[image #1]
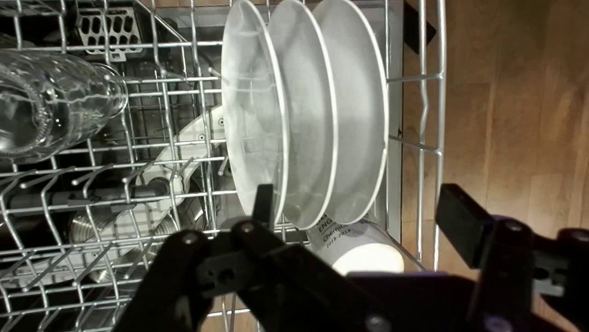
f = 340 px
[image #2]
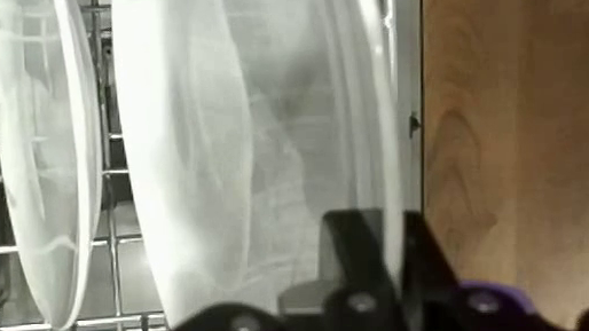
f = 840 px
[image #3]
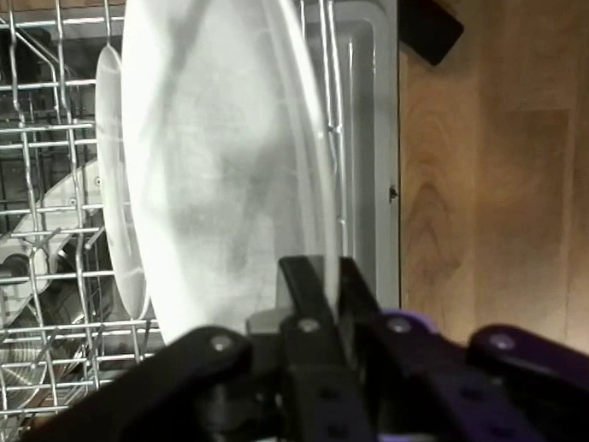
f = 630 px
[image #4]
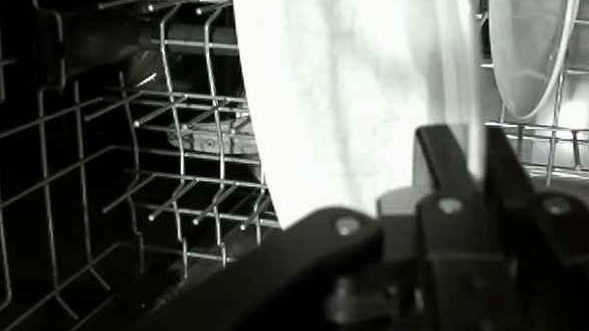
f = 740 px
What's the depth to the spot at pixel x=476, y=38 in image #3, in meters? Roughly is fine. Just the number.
1.15

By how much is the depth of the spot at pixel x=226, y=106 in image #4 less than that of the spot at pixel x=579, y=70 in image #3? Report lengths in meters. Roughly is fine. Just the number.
0.51

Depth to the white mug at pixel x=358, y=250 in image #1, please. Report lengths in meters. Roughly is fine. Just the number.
0.32

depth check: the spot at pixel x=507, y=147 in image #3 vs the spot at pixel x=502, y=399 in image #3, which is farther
spot at pixel x=507, y=147 in image #3

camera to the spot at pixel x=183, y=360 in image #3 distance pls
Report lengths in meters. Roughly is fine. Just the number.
0.11

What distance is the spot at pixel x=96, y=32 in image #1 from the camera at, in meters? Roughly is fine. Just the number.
0.54

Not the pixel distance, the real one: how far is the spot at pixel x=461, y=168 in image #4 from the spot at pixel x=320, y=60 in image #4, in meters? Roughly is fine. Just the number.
0.09

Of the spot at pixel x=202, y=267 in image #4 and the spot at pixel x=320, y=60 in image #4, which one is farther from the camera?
spot at pixel x=202, y=267 in image #4

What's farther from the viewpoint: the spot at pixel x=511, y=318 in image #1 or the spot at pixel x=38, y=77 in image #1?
spot at pixel x=38, y=77 in image #1

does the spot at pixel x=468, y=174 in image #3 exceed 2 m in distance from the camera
nope

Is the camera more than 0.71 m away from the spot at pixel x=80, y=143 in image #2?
nope

